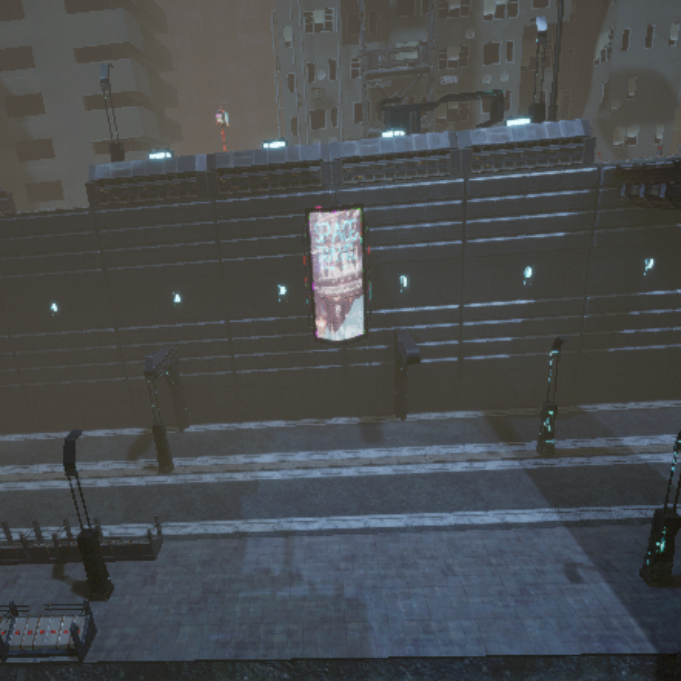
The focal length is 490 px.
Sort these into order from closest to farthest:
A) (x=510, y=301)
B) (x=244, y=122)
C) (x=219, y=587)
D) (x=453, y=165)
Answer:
(x=219, y=587)
(x=453, y=165)
(x=510, y=301)
(x=244, y=122)

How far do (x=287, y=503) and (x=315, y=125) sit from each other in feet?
89.9

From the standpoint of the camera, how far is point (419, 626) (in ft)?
47.0

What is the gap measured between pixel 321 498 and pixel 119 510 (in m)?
8.51

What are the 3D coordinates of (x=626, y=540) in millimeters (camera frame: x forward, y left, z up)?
(17755, -9607, -6834)

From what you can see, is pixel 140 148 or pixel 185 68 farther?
pixel 185 68

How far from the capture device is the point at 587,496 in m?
20.1

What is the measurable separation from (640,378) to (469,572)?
55.7ft

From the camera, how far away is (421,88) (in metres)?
34.3

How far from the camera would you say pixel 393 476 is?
71.1ft

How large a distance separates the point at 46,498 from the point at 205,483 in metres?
7.13

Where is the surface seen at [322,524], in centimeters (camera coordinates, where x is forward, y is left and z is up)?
(1867, 75, -706)

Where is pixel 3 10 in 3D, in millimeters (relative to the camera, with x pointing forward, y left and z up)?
(32678, 23496, 22984)

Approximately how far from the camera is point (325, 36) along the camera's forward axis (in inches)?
1353

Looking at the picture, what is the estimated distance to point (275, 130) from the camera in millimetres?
65152

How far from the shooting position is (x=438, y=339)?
86.0 feet

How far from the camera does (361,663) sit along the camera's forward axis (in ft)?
43.8

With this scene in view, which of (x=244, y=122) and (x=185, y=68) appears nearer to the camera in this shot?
(x=185, y=68)

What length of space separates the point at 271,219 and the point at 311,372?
815cm

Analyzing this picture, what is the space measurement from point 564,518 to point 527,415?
8.56m

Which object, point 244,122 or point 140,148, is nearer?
point 140,148

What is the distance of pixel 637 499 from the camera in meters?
19.9

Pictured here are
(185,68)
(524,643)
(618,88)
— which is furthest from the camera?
(185,68)
